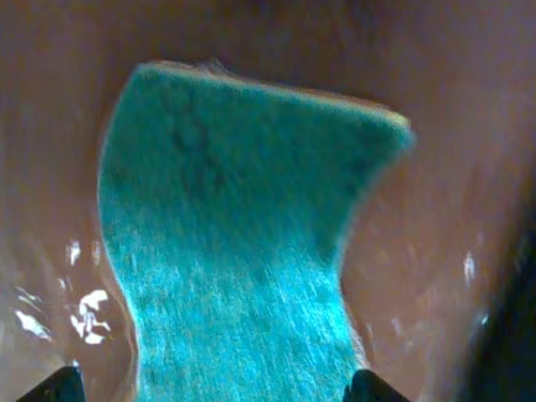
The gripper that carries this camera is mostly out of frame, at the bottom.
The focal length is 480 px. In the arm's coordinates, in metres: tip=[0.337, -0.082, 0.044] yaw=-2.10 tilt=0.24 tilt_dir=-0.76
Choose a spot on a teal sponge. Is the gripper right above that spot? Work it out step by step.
Teal sponge: pixel (233, 255)
Where the gripper would land: (204, 305)
Offset right in the picture ≈ 0.008 m
Offset up in the picture ≈ 0.015 m
Picture right, in the arm's axes = (cos(yaw), sin(yaw)) = (cos(-2.10), sin(-2.10)) = (-0.505, -0.863)
Picture up, in the arm's axes = (-sin(yaw), cos(yaw)) = (0.863, -0.505)
Move = offset right * picture right + offset up * picture up = 0.008 * (-0.505, -0.863) + 0.015 * (0.863, -0.505) = (0.009, -0.014) m
New position = tip + move = (0.337, -0.082) + (0.009, -0.014) = (0.346, -0.096) m
Length of the move = sqrt(0.009^2 + (-0.014)^2) = 0.017 m
Lined up (within 0.02 m)? 0.017 < 0.02, so yes
